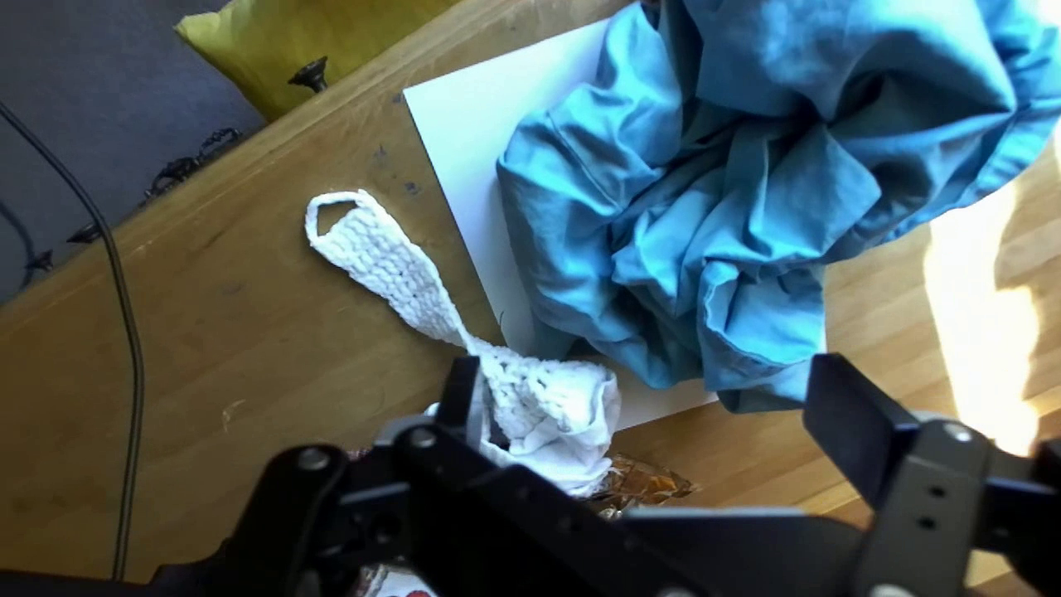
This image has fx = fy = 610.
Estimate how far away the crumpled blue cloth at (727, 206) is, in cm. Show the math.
Real size ≈ 20.9 cm
Edge pixels: (503, 206), (966, 206)
Apparent size = 966 - 503 = 463 px
Distance = focal length · real size / apparent size = 610 · 20.9 / 463 = 27.5 cm
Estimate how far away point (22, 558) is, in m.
0.471
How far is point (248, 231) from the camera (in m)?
0.359
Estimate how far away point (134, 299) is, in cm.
37.5
